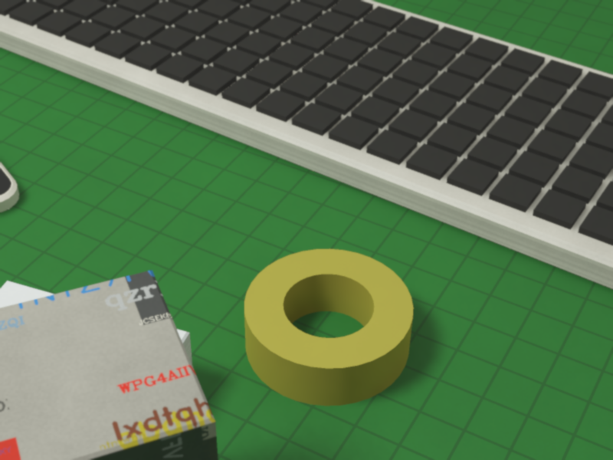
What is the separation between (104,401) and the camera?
0.241 meters

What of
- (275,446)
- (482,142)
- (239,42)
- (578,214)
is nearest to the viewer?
(275,446)

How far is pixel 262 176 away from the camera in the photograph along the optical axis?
1.477ft

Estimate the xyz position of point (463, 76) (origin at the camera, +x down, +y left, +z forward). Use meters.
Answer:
(-0.072, -0.074, 0.485)

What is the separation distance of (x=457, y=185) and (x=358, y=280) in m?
0.075

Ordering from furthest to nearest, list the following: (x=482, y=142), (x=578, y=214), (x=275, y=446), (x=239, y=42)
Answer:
(x=239, y=42), (x=482, y=142), (x=578, y=214), (x=275, y=446)

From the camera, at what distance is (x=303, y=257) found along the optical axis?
1.253 ft

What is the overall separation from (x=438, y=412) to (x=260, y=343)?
65 millimetres

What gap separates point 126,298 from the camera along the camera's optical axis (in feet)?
0.876

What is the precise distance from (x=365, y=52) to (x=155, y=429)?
1.000 ft

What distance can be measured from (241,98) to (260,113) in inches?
0.45

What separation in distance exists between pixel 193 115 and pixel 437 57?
12.1cm

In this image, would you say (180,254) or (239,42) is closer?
(180,254)

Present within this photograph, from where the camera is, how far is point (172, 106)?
478mm

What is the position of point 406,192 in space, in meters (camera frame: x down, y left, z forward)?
(-0.016, -0.041, 0.427)

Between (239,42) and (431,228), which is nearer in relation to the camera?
(431,228)

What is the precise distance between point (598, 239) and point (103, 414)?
230 millimetres

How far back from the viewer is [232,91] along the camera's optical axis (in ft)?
1.542

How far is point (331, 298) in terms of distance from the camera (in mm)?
383

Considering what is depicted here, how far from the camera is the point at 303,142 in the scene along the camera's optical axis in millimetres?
447

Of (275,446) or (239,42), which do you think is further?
(239,42)

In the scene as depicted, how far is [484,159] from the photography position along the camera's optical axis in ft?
1.422

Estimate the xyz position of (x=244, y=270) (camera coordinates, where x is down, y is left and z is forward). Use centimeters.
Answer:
(1.6, 2.4, 40.4)
